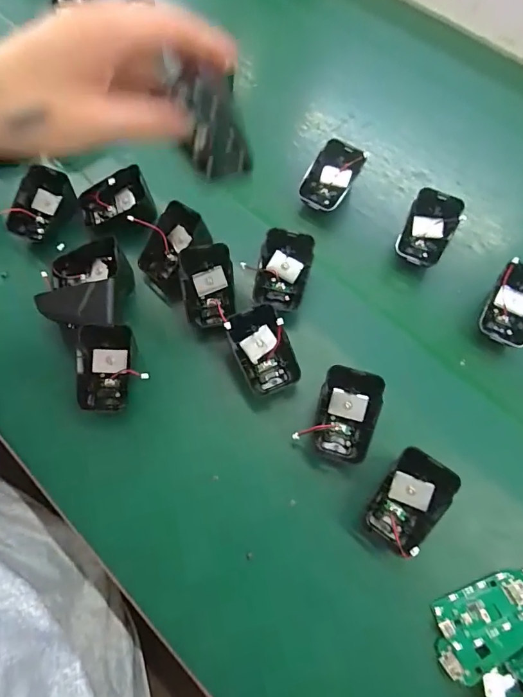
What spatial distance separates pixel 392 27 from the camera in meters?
0.590

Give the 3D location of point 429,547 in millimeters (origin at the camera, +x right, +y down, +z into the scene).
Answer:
(125, 149, 320)

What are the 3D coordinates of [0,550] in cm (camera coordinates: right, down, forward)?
(-24.3, 18.8, 39.9)

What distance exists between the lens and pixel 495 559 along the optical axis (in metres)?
0.311

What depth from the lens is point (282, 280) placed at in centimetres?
37.7

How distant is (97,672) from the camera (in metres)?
0.350

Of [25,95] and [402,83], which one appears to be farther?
[402,83]

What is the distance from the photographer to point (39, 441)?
332 millimetres

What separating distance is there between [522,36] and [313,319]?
487 millimetres

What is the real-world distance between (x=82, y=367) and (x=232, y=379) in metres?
0.122

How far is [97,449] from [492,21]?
0.713 metres

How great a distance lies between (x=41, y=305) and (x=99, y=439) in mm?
119

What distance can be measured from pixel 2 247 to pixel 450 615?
480 millimetres

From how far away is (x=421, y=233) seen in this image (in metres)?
0.408

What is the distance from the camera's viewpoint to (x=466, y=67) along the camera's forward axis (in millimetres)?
566

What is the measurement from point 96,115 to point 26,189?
0.763 ft

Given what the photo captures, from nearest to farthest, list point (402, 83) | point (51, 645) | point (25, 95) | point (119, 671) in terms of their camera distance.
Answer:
point (25, 95), point (51, 645), point (119, 671), point (402, 83)

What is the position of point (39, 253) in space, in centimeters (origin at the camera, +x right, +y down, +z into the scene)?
(-21.1, -9.1, 40.6)

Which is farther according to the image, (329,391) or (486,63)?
(486,63)

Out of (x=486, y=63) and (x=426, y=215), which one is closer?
(x=426, y=215)

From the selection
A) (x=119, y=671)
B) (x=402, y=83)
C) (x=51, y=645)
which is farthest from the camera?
(x=402, y=83)

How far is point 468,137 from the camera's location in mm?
580

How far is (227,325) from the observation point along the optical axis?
333 millimetres
